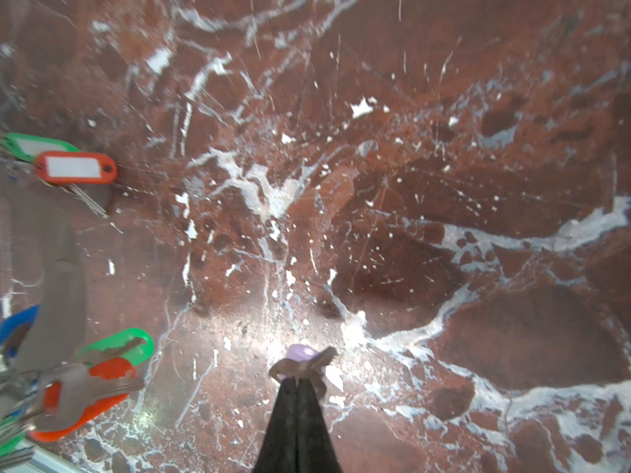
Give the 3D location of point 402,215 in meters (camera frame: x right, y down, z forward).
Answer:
(0.051, -0.012, 0.166)

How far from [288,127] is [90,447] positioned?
30.9 cm

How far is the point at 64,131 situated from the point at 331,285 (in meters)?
0.259

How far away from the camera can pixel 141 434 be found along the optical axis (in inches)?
8.18

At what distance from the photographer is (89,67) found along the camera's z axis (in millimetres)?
206

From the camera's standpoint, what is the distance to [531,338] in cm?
15.6

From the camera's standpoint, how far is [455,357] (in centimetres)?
16.3

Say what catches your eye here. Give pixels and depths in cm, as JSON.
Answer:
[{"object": "keys", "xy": [303, 356], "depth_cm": 17.9}]

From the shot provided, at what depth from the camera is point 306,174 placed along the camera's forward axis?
0.176m

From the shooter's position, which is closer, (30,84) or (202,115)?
(202,115)

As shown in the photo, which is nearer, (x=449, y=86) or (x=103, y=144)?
(x=449, y=86)

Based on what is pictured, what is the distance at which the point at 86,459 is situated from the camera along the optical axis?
0.724 ft

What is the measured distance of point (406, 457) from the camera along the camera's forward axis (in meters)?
0.170

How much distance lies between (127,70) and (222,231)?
0.145 m

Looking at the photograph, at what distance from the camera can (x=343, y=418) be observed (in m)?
0.176

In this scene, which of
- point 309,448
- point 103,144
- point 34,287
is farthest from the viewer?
point 34,287

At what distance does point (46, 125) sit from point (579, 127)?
0.382 metres

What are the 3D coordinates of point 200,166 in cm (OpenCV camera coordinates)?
(-8.6, -4.8, 19.0)
